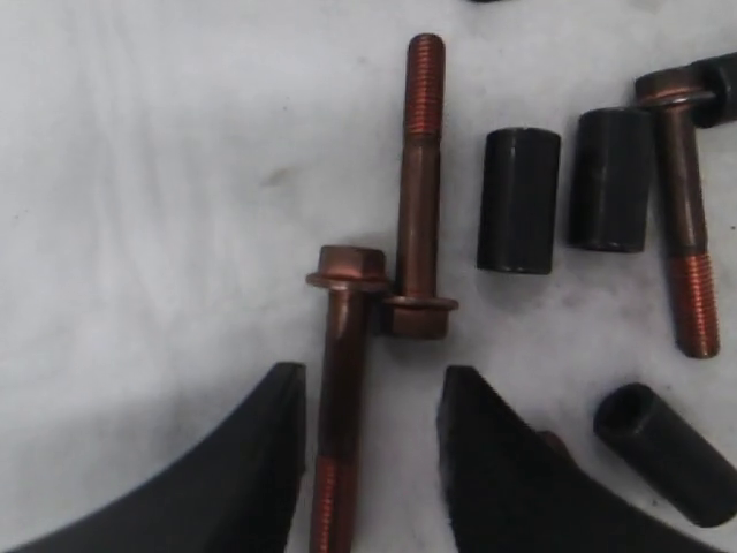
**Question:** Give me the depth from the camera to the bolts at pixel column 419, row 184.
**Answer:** Roughly 13.7 cm from the viewpoint.

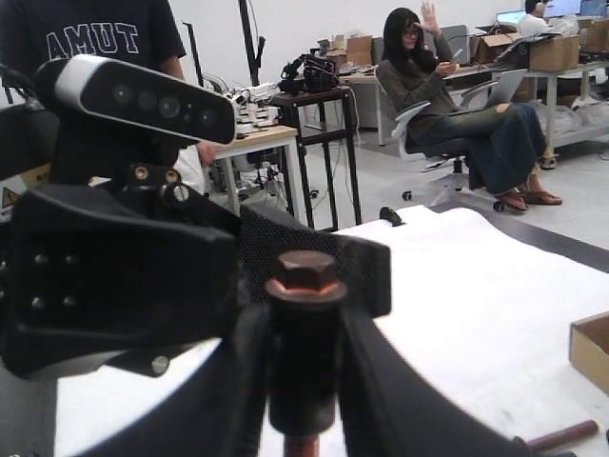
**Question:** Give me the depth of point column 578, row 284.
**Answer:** Roughly 54.2 cm from the viewpoint.

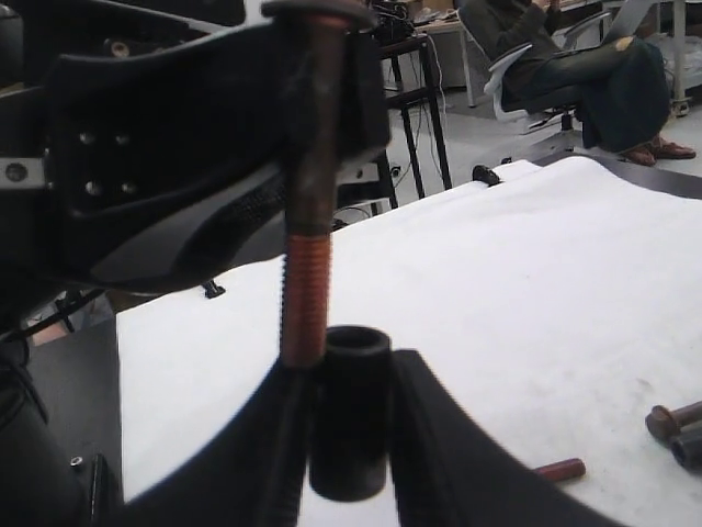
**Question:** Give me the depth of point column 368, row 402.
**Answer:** Roughly 10.5 cm from the viewpoint.

